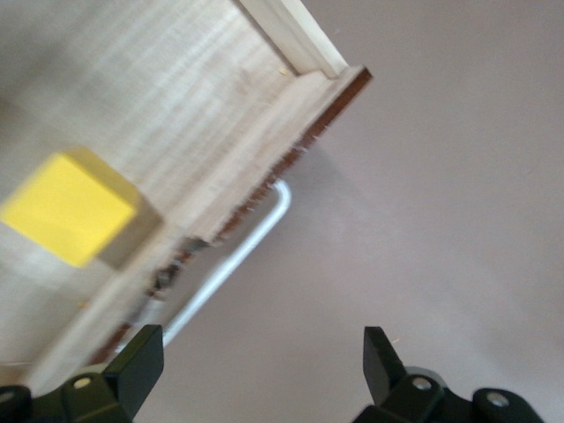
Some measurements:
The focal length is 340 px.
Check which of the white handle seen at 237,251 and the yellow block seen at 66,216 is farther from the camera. the white handle
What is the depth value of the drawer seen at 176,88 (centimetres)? ~23.0 cm
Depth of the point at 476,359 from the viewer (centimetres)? ~53.9 cm
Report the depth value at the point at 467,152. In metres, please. ~0.449 m
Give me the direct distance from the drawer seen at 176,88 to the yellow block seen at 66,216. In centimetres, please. ~10.8 cm
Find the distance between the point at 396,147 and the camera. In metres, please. ~0.420 m
